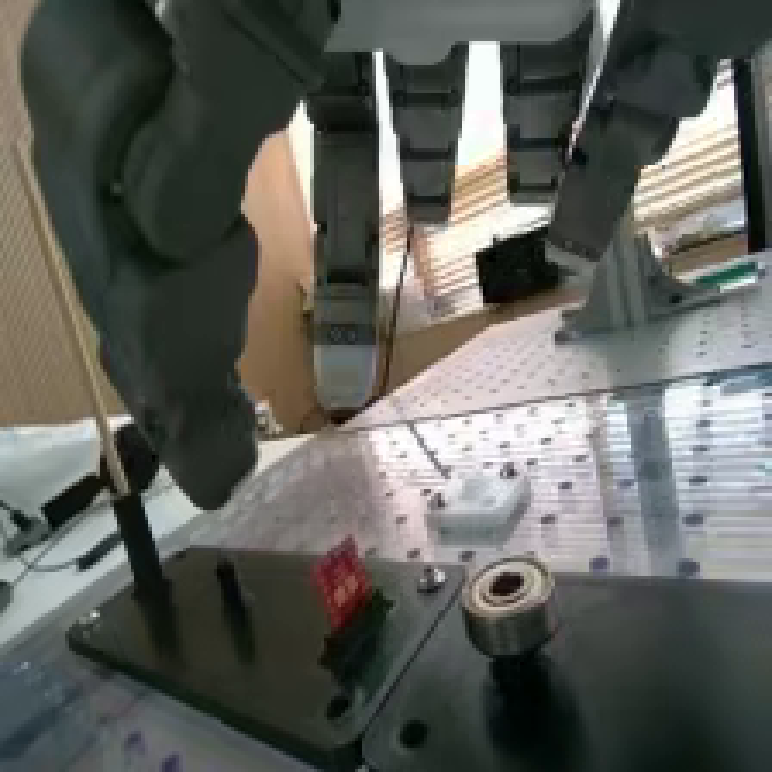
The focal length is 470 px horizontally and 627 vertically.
- If the frame stays fixed, which way must the picture move to put the metal bearing in the centre, left or right?
= left
- After flipping this image so top swaps with bottom, is the dark plate at x=205, y=677 on the left or right?
= left
